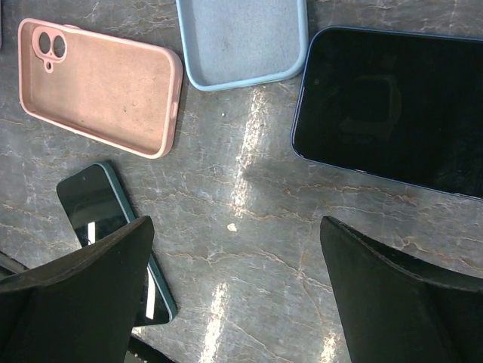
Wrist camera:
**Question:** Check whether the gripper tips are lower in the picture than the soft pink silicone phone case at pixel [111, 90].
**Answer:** Yes

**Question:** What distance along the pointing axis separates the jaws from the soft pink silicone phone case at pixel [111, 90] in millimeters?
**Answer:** Around 119 mm

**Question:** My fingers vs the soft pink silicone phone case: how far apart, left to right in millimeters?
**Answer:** 96 mm left

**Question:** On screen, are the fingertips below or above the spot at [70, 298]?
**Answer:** Above

